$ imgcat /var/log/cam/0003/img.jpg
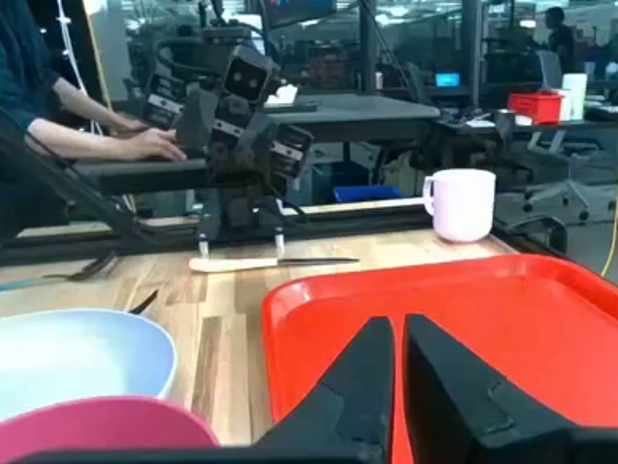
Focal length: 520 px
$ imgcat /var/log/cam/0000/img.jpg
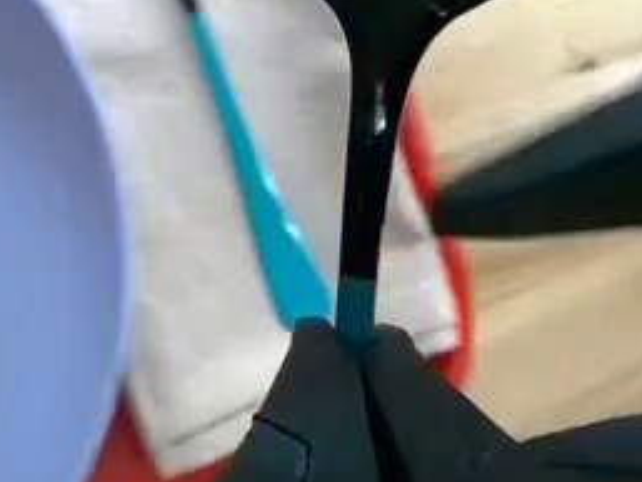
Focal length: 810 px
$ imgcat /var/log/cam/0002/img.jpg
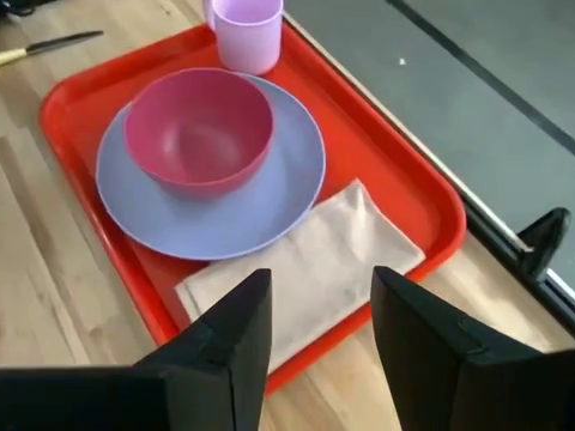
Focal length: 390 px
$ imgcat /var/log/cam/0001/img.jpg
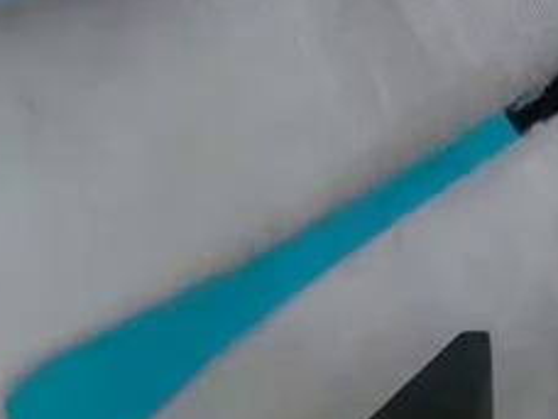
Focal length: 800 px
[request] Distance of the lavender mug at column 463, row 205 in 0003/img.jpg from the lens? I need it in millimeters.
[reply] About 718 millimeters
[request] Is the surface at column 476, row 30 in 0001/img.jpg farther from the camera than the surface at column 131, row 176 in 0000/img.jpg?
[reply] Nope
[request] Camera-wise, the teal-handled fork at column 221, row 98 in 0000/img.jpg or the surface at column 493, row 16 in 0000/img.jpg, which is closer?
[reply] The teal-handled fork at column 221, row 98 in 0000/img.jpg
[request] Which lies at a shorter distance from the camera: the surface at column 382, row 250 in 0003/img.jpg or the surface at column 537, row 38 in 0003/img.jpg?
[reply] The surface at column 382, row 250 in 0003/img.jpg
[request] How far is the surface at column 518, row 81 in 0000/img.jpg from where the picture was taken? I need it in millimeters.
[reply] About 340 millimeters
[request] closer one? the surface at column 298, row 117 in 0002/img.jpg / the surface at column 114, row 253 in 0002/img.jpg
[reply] The surface at column 114, row 253 in 0002/img.jpg
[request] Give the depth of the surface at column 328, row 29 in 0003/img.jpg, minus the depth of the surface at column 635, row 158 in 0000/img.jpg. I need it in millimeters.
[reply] 3237 millimeters
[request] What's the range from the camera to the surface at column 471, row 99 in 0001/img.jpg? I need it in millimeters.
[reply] About 122 millimeters
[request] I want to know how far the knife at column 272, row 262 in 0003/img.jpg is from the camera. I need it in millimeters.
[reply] About 687 millimeters
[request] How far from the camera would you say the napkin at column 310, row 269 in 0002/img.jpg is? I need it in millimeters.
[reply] About 408 millimeters
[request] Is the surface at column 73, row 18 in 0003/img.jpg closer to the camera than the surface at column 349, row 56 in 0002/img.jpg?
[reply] Nope
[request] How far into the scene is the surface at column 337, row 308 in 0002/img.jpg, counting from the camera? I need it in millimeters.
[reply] About 387 millimeters
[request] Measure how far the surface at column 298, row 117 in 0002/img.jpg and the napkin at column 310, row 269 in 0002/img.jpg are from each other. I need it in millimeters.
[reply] About 185 millimeters
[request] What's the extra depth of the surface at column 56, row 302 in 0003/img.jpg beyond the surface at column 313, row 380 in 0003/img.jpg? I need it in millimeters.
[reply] About 194 millimeters
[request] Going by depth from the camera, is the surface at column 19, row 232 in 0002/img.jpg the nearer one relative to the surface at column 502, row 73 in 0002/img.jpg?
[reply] Yep
